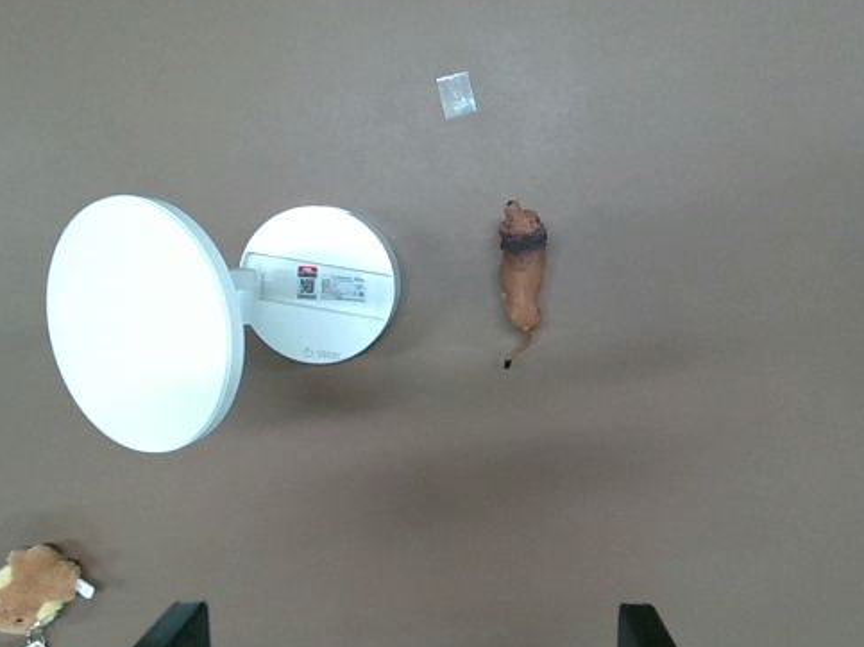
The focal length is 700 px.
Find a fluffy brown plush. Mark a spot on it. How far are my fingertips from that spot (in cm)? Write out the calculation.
Where the fingertips would meet: pixel (416, 619), depth ≈ 16.4 cm
Fluffy brown plush: pixel (27, 592), depth ≈ 57.2 cm
Forward = object depth − fingertip depth = 57.2 − 16.4 = 40.8 cm
Right of the fingertips ≈ -35.0 cm
Down from the fingertips ≈ 13.3 cm
Total distance = √(forward² + right² + down²) = √(40.8² + (-35.0)² + 13.3²) = 55.4 cm
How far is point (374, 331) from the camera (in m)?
0.522
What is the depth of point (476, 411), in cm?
56.2
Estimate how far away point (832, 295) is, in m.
0.535
